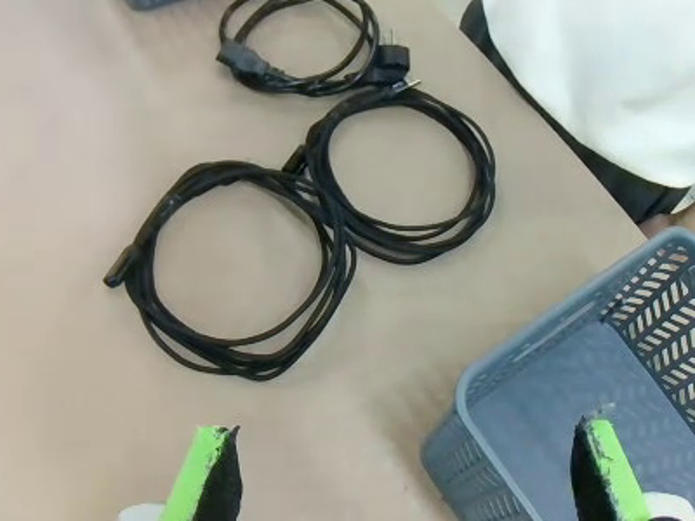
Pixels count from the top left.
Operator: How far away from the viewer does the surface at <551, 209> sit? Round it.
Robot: 53 cm from the camera.
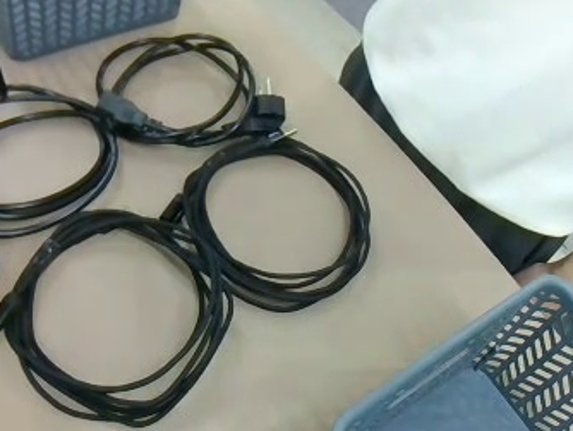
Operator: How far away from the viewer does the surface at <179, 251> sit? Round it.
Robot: 48 cm from the camera.
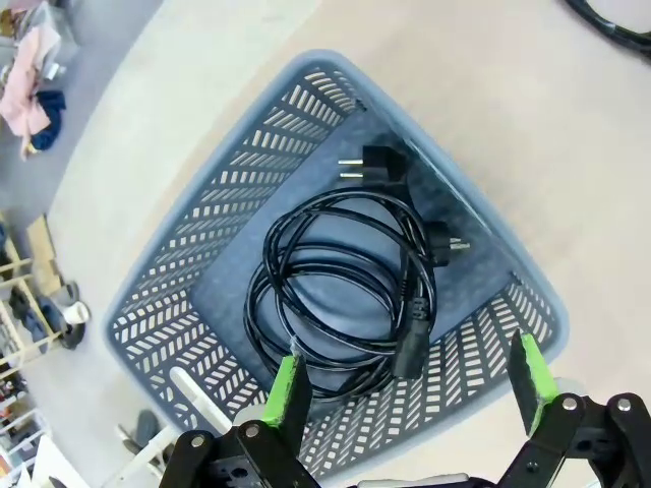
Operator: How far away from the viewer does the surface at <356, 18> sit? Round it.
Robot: 29 cm from the camera.
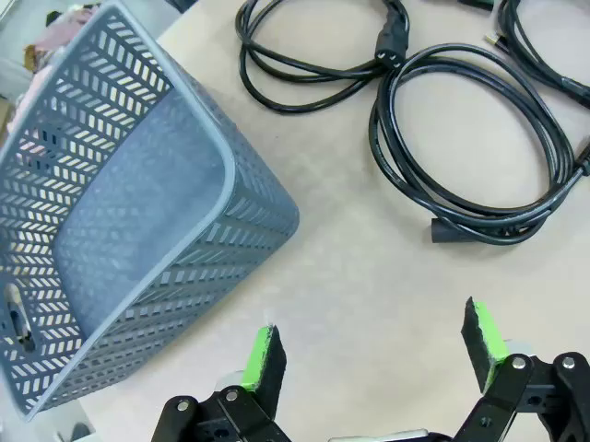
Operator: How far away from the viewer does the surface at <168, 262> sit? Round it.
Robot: 14 cm from the camera.
